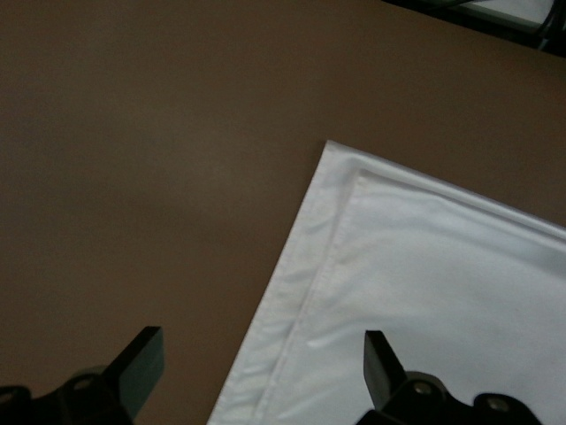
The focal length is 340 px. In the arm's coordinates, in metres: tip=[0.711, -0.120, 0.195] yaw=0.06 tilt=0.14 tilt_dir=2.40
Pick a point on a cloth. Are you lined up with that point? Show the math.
Cloth: pixel (442, 292)
Where the gripper would land: (294, 278)
Gap right in the image ≈ 0.148 m
Gap up in the image ≈ -0.015 m
Image right, in the arm's axes = (cos(yaw), sin(yaw)) = (cos(0.06), sin(0.06)) = (0.998, 0.060)
Image up, in the arm's axes = (-sin(yaw), cos(yaw)) = (-0.060, 0.998)
Move = gap right × image right + gap up × image up = 0.148 × (0.998, 0.060) + (-0.015) × (-0.060, 0.998) = (0.149, -0.006) m
New position = tip + move = (0.711, -0.120) + (0.149, -0.006) = (0.860, -0.126) m
Distance to move = √(0.149² + (-0.006)²) = 0.149 m
Lined up (within 0.02 m)? 0.149 ≥ 0.02, so no
